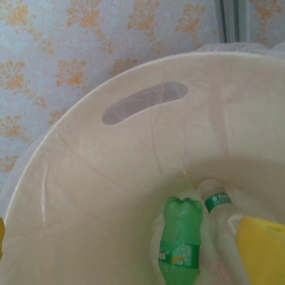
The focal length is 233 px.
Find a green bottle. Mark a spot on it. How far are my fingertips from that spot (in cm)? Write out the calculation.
Where the fingertips would meet: pixel (121, 228), depth ≈ 9.3 cm
Green bottle: pixel (181, 234), depth ≈ 34.0 cm
Forward = object depth − fingertip depth = 34.0 − 9.3 = 24.7 cm
Right of the fingertips ≈ 8.9 cm
Down from the fingertips ≈ 10.4 cm
Straight-line distance = √(forward² + right² + down²) = √(24.7² + 8.9² + 10.4²) = 28.2 cm
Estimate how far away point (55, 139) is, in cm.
21.9
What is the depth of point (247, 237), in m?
0.087
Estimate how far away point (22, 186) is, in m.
0.203
